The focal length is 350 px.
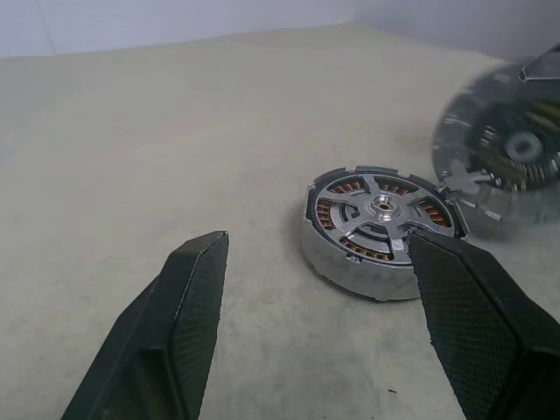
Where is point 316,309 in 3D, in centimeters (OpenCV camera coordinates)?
(1.7, 4.7, 16.6)

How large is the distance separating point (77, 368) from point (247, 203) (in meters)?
0.13

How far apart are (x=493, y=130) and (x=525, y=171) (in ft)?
0.09

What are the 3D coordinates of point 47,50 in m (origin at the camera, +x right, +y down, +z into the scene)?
(-0.368, -0.256, 0.536)

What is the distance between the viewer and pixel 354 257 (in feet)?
0.52

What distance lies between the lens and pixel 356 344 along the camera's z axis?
0.15 m

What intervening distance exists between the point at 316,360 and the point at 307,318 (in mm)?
21

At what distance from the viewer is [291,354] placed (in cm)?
14.6

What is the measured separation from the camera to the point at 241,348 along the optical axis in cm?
14.7

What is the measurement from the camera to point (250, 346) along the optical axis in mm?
148

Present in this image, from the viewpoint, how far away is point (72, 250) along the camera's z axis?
189 mm

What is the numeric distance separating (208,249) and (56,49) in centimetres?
63.1

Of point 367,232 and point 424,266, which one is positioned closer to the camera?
point 424,266

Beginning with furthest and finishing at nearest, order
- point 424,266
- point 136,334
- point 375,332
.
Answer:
point 375,332
point 424,266
point 136,334

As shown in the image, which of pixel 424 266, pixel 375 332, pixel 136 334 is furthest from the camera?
pixel 375 332

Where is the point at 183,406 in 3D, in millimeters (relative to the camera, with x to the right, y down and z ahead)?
(-19, 37, 65)

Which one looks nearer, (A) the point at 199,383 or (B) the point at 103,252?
(A) the point at 199,383

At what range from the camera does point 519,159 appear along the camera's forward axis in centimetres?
18.0

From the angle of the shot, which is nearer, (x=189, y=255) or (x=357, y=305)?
(x=189, y=255)

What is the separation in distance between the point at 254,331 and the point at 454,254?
0.10 meters

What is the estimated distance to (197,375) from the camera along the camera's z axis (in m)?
0.07

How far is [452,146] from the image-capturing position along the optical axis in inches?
7.92

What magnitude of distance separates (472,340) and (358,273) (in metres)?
0.09
